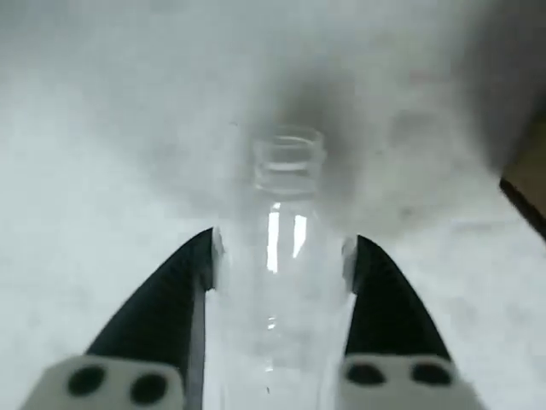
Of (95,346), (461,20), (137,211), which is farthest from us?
(137,211)

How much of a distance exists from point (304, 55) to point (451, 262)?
0.099 m

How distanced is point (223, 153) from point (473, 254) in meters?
0.107

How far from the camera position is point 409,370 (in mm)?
77

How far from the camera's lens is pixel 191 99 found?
0.144 m

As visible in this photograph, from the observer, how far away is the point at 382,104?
0.136m

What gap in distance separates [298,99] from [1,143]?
4.96 inches

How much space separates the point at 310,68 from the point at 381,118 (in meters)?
0.031

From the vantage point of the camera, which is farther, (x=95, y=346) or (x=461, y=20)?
(x=461, y=20)

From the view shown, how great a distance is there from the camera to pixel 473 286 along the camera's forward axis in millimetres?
158

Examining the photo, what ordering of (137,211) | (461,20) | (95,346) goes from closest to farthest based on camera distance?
1. (95,346)
2. (461,20)
3. (137,211)

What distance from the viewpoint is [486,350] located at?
0.167 meters

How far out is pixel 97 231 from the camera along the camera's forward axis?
173 millimetres

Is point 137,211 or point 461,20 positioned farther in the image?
point 137,211

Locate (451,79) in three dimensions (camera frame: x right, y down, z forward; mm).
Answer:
(57, -42, 130)

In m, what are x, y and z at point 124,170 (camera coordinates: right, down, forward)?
(-0.065, -0.014, 0.159)

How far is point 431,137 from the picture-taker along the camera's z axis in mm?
138

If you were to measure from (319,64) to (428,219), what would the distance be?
72mm

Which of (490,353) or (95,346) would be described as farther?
(490,353)

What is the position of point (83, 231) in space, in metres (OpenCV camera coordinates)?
(-0.089, 0.012, 0.173)

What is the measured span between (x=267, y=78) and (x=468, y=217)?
92mm

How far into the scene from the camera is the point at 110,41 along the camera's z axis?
138mm

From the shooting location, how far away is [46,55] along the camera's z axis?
14.3cm
